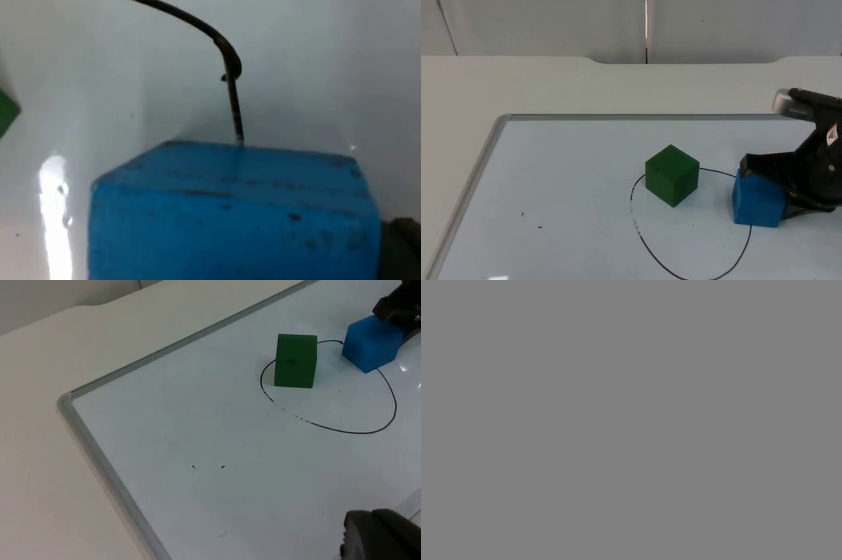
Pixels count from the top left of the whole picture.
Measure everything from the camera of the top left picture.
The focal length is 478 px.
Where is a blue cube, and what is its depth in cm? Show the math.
Position in the image: (236, 230)
Opposite edges: (89, 220), (380, 220)
Apparent size = 380 − 89 = 291 px
Actual size ≈ 5.2 cm
Distance = focal length × actual size / apparent size = 478 × 5.2 / 291 = 8.5 cm
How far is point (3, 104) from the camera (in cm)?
13.9
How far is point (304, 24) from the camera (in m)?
0.119
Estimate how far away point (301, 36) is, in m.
0.120
